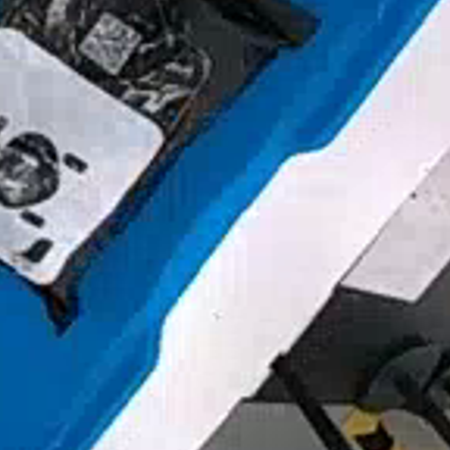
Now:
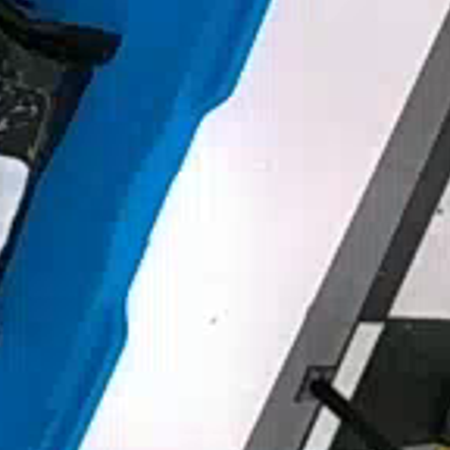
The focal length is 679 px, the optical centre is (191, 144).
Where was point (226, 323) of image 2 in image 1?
[229, 321]
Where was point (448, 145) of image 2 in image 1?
hidden
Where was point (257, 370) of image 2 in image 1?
[245, 366]
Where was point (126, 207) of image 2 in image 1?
[190, 236]
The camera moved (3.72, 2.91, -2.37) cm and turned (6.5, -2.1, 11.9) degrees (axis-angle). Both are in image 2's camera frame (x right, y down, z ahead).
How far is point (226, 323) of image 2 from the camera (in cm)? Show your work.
Same point in image 1: (229, 321)
Lens distortion: small
Corrected for the turn = (229, 321) rotated by (-6.5, 2.1, -11.9) degrees = (301, 391)
Shift in x = 301 - 226 = 75 px
Pixels from centre = 301 - 191 = 110 px
Depth = (focal length · move right - pixels from centre · move ahead) / shift = (679 · 3.72 - 110 · (-2.37)) / 75 = (2525.88 - (-260.7)) / 75 = 2786.58 / 75 = 37.2 cm
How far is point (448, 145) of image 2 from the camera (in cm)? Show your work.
Same point in image 1: hidden, so can't triangulate
Depth by eye ≈ 168.1 cm
